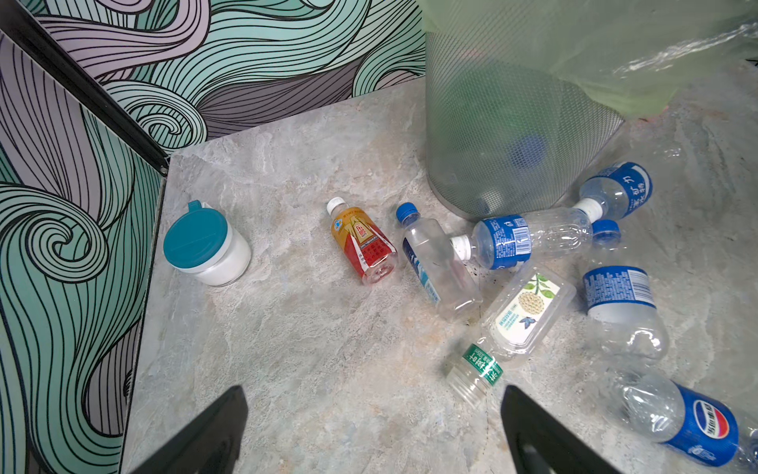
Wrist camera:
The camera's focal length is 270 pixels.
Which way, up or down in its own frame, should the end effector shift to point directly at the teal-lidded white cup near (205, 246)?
down
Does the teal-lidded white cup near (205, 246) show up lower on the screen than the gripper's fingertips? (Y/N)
N
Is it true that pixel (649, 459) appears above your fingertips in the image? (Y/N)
N
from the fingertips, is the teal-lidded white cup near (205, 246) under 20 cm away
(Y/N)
N
